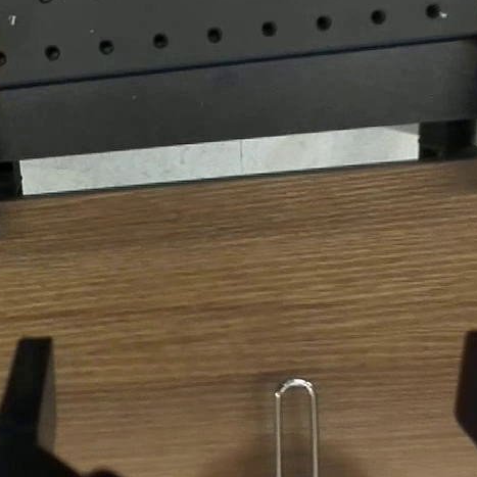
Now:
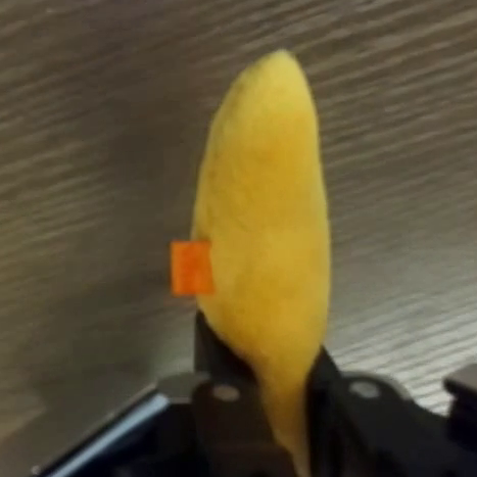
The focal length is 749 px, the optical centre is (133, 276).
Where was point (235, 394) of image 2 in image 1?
on the gripper
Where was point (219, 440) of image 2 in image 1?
on the gripper
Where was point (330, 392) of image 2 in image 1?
on the gripper
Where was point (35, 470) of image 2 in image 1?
on the gripper
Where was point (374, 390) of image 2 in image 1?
on the gripper
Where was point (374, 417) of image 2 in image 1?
on the gripper
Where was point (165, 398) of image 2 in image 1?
on the gripper
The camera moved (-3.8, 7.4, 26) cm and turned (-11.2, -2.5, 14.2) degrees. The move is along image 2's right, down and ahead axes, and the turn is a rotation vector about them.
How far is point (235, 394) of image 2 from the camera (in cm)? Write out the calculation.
Same point in image 1: it moves with the camera, so can't triangulate
Depth: about 12.9 cm
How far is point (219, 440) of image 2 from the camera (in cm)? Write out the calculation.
Same point in image 1: it moves with the camera, so can't triangulate
Depth: about 11.0 cm
